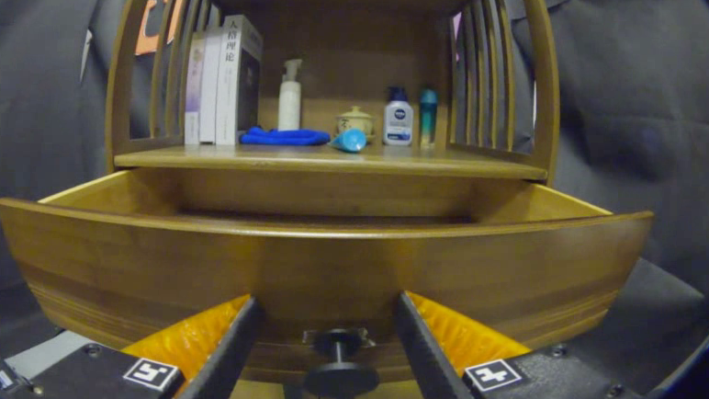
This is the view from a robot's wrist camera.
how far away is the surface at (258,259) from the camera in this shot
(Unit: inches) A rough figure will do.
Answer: 5 in, roughly.
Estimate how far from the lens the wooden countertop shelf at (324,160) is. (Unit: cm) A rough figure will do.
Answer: The camera is 29 cm from the wooden countertop shelf at (324,160).
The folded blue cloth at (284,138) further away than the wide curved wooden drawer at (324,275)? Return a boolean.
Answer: True
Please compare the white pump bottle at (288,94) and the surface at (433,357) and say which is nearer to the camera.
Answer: the surface at (433,357)
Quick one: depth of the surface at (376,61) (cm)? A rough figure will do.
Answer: Maybe 58 cm.
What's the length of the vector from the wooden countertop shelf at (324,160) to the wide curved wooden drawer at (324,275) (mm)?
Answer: Close to 174 mm.
